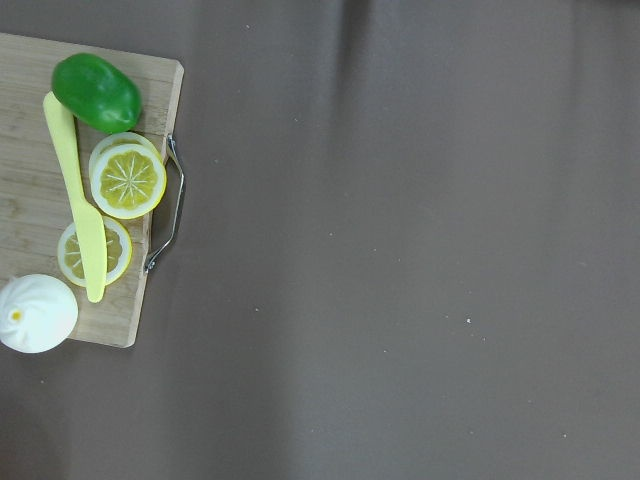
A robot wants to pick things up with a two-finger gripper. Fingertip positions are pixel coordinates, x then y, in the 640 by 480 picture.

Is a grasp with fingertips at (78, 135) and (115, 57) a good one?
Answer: Yes

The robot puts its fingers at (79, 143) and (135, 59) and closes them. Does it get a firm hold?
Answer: Yes

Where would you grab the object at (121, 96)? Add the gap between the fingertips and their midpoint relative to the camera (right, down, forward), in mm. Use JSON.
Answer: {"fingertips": [[80, 135], [134, 66]], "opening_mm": 69, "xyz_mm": [-168, -108, 364]}

